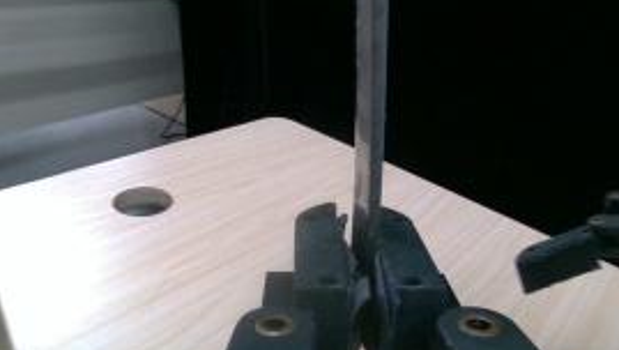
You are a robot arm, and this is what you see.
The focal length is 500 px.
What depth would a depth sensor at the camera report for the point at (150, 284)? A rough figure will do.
About 0.34 m
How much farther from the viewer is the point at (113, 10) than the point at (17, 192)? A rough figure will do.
About 1.12 m
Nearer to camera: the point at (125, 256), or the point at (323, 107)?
The point at (125, 256)
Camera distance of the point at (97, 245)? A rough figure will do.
About 0.37 m
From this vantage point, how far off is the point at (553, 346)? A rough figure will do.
About 0.33 m
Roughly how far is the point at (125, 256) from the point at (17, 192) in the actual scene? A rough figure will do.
About 0.13 m
